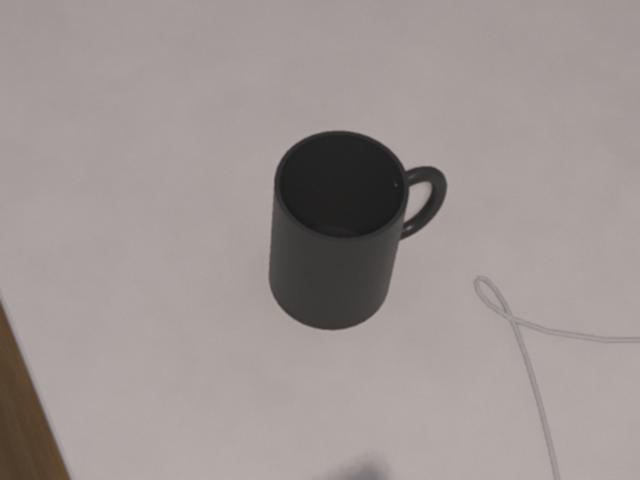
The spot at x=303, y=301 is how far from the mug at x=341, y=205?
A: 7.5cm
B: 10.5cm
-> A
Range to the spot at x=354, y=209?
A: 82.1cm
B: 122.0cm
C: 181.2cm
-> A
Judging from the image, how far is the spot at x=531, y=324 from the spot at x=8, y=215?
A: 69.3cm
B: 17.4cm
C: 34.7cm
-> C
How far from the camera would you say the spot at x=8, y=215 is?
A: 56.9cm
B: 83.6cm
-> B
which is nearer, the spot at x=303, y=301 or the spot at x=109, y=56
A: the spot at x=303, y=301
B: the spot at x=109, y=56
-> A
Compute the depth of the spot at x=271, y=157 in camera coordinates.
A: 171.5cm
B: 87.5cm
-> B
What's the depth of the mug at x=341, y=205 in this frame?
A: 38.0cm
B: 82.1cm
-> B
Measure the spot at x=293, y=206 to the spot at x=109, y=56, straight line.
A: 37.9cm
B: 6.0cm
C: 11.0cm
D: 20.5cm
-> D
